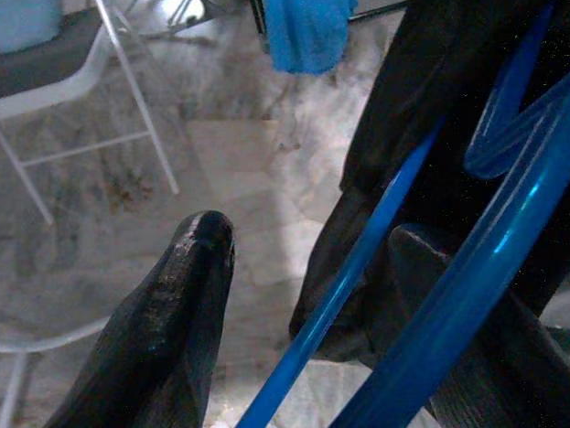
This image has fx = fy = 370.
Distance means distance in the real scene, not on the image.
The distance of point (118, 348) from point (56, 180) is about 1313 mm.
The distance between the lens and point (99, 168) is 1156 mm.
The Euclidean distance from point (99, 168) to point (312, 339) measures 1218 mm.
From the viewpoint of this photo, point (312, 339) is 108 mm away.
